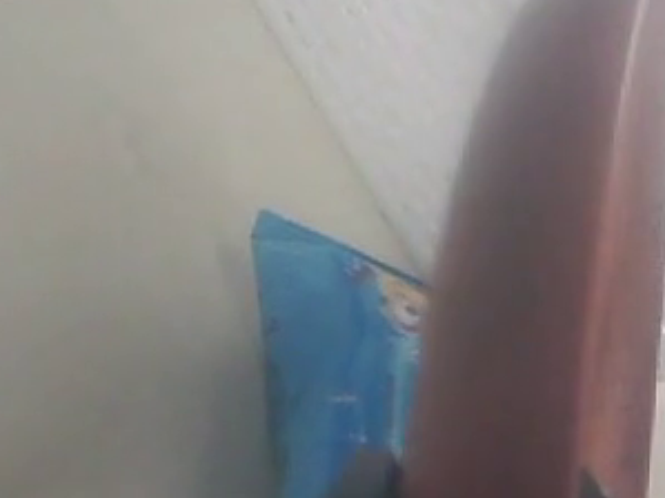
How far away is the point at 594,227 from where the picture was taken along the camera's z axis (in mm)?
93

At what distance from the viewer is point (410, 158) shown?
373mm

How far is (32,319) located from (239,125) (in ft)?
0.342

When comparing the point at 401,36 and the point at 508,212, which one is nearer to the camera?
the point at 508,212

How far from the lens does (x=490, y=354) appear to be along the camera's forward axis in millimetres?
91

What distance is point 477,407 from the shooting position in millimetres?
91

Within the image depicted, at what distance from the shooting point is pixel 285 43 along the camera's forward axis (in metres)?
0.383

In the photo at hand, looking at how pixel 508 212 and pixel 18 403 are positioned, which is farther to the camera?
pixel 18 403

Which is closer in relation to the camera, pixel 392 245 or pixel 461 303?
pixel 461 303

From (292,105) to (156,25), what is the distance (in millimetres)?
55

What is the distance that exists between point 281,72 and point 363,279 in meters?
0.092

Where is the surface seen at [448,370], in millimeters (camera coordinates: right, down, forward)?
(10, 11, 94)

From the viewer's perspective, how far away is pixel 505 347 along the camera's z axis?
91mm

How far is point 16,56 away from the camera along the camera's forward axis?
12.38 inches

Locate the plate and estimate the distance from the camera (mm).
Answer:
(570, 198), 93 mm

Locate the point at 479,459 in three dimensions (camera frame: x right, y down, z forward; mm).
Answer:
(12, 18, 90)

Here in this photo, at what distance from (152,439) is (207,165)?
0.296ft

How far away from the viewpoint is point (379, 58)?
0.360 meters
